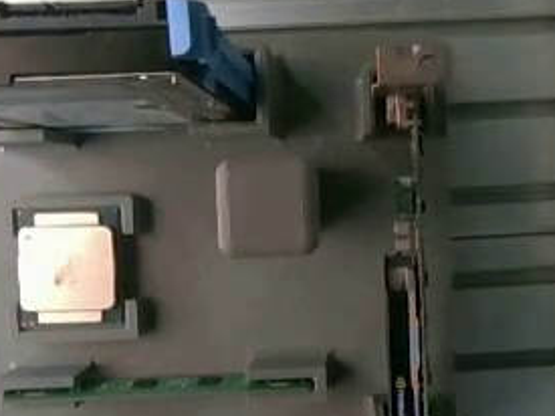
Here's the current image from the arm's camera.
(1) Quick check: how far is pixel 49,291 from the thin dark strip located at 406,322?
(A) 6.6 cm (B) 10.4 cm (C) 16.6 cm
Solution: (C)
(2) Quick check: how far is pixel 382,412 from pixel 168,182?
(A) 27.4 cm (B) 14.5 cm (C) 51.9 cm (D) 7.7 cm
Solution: (B)
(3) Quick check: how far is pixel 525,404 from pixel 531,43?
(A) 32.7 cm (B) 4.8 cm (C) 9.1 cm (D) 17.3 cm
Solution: (D)
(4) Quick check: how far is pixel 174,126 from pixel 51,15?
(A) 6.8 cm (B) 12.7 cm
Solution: (B)
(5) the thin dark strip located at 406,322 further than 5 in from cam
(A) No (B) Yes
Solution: (B)
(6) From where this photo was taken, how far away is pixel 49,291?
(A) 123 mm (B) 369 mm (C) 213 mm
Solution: (B)
